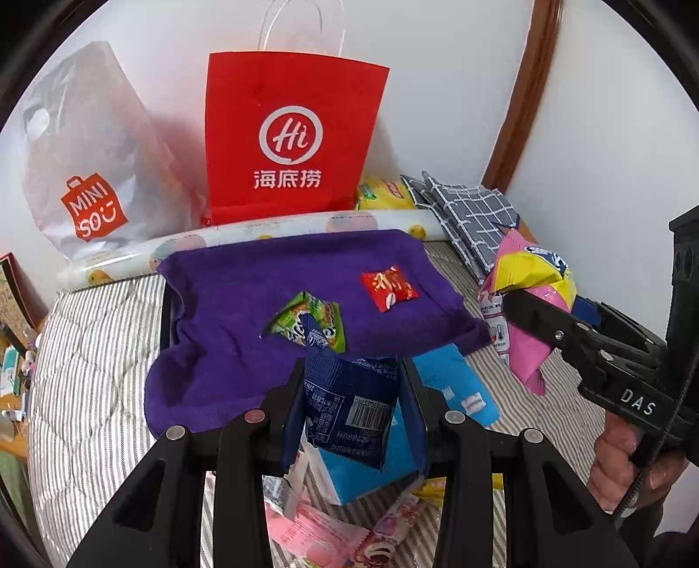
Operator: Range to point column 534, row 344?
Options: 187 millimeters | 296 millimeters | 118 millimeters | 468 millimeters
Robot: 118 millimeters
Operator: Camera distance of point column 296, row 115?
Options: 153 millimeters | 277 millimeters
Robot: 277 millimeters
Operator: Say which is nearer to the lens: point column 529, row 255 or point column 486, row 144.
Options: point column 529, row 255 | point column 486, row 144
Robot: point column 529, row 255
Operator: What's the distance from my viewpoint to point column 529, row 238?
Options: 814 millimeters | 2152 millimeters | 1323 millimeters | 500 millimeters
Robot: 500 millimeters
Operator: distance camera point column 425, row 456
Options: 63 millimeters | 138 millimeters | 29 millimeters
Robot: 63 millimeters
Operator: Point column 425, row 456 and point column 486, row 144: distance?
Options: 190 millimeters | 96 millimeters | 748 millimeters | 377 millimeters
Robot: 748 millimeters
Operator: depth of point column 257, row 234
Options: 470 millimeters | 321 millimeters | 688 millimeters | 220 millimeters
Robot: 321 millimeters
